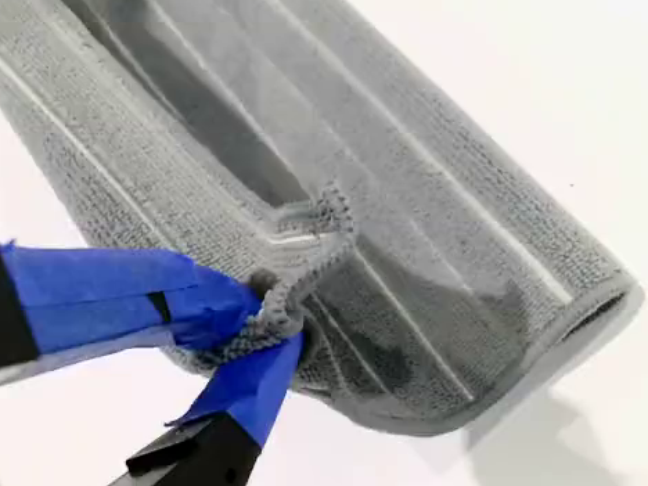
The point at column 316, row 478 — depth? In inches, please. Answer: Estimated at 10.5 in.
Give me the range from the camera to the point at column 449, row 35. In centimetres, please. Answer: The camera is 22.1 cm from the point at column 449, row 35.
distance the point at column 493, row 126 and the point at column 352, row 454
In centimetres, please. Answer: Around 14.5 cm, point to point.
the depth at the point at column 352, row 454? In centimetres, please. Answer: The point at column 352, row 454 sits about 26.1 cm away.
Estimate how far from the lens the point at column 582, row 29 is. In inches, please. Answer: I'd estimate 7.7 in.
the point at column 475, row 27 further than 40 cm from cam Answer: nope
